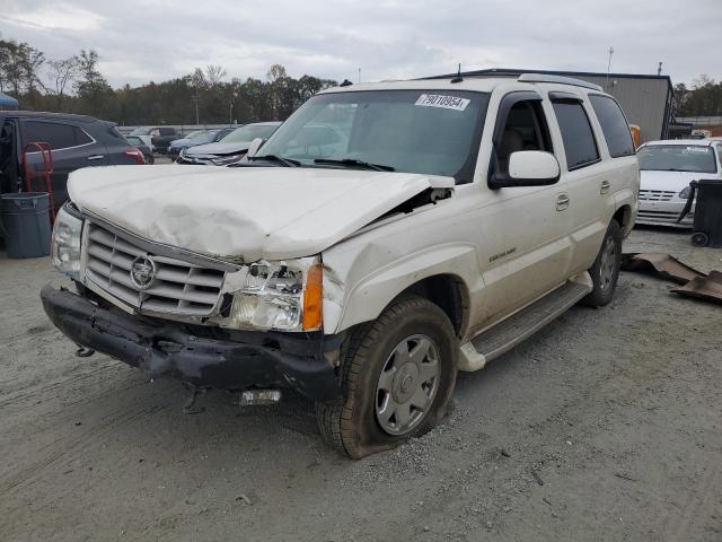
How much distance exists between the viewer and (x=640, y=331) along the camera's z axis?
17.3 feet

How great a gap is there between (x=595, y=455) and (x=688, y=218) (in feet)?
28.1

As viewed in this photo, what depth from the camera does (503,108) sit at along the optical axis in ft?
12.4

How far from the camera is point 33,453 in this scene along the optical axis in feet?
10.4

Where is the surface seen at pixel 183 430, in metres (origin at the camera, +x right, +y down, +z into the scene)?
(-1.02, 0.92, 3.40)

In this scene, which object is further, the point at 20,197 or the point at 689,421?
the point at 20,197

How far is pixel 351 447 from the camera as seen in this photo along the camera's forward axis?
9.68 feet

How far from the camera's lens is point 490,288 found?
11.7 ft

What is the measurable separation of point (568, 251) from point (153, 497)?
3.37m

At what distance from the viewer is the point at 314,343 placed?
2533 millimetres

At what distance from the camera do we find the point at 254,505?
109 inches

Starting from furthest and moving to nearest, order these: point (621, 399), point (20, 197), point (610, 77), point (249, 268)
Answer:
point (610, 77)
point (20, 197)
point (621, 399)
point (249, 268)

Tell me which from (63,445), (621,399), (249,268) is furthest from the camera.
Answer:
(621,399)

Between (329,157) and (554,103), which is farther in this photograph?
(554,103)

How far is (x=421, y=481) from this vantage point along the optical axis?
2.95 metres

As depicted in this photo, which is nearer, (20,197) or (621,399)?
(621,399)

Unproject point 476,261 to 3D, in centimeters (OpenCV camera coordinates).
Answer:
(67, -6, 341)

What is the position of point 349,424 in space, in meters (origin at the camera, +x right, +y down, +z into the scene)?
(-0.06, 0.74, 2.86)

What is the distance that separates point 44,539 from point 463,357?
2278 millimetres

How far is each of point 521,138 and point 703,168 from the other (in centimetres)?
889

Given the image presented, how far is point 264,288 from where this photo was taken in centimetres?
252

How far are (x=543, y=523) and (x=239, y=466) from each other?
1.51m

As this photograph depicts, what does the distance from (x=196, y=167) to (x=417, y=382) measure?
6.80 feet
